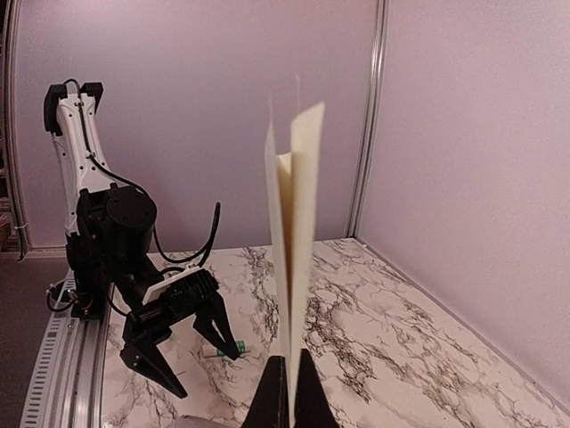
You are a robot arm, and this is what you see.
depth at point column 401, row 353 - 49cm
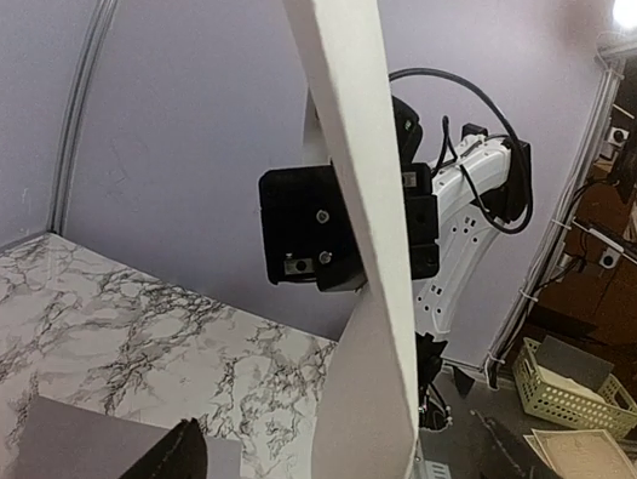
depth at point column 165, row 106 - 74cm
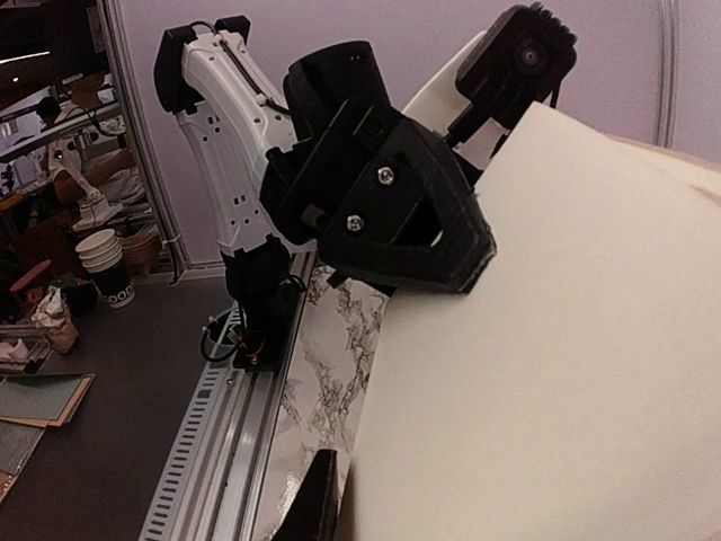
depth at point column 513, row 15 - 13cm
